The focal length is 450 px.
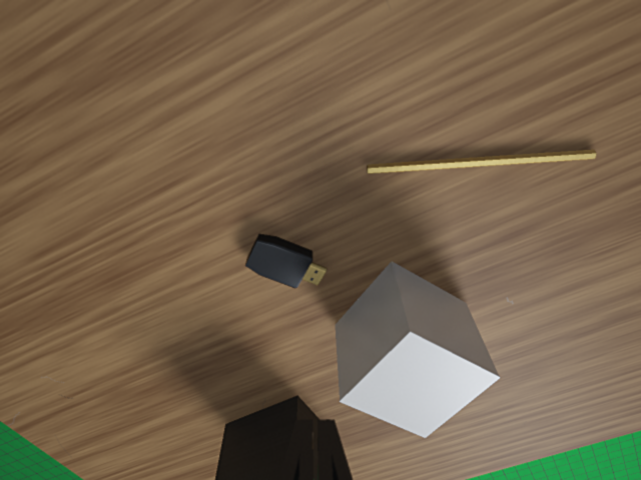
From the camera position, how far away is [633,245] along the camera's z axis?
163mm

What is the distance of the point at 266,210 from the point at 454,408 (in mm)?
93

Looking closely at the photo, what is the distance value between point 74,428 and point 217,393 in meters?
0.075

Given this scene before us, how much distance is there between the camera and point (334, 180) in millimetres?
148

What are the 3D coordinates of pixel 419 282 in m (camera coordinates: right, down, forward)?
(0.036, 0.016, 0.165)

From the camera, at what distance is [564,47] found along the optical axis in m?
0.127

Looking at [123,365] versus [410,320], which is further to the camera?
[123,365]

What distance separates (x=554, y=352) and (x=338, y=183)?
0.124 m

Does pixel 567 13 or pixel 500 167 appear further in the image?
pixel 500 167

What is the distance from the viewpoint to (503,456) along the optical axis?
23.1 centimetres

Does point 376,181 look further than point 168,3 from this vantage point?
Yes

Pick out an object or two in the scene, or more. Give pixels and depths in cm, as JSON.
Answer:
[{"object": "plug", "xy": [283, 261], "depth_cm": 15.7}, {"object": "block", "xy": [410, 353], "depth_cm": 13.8}, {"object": "cube", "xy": [262, 442], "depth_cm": 19.1}]

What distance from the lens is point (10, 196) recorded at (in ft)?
0.488

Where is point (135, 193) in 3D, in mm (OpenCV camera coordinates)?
(-62, -16, 149)

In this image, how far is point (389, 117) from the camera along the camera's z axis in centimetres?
13.7

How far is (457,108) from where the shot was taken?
136 mm

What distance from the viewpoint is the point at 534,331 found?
0.607ft
